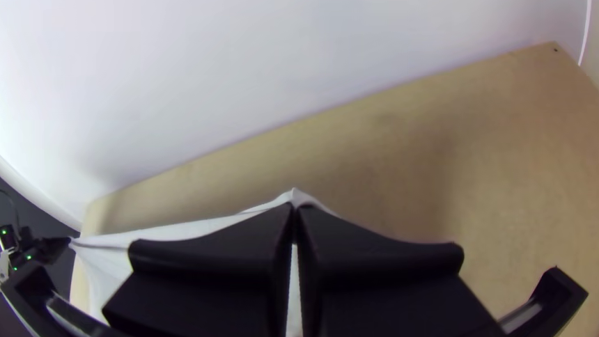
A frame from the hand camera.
**Report the depth value at the spot at (244, 108).**
31.3 cm

**In terms of distance to the camera, which is greater: the spot at (92, 136) or the spot at (219, 76)?**
the spot at (92, 136)

**Order the spot at (117, 105) and the spot at (235, 44) by distance to the camera: which is closest?**
the spot at (235, 44)

**how about the spot at (300, 103), is it farther than 20 cm from the camera
Write 1 for yes and 0 for no.**
1

**How far is the spot at (323, 202) from where the picture was taken?**
22.4 cm

**distance the spot at (219, 76) and the spot at (244, 108)**
6.0 cm

